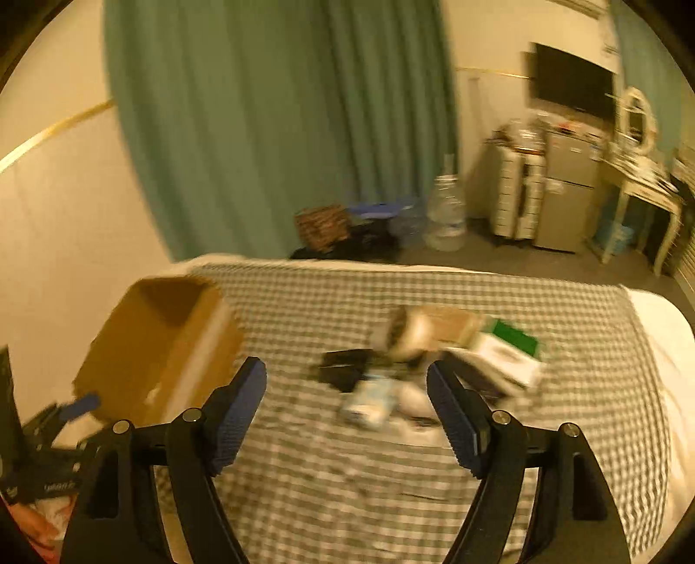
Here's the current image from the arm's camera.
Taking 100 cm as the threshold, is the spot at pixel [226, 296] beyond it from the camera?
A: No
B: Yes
A
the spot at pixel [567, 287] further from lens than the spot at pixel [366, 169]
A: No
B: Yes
A
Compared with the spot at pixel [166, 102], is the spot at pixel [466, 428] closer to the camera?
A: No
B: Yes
B
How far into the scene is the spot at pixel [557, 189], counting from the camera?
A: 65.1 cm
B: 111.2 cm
B
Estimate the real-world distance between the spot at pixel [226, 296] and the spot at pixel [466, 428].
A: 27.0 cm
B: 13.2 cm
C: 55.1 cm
C
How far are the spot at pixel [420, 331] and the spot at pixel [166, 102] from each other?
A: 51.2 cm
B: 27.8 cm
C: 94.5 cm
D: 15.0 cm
C
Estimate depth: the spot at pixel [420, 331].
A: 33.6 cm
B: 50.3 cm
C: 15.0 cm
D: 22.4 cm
A
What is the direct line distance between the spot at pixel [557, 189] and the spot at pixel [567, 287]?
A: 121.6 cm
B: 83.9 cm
A
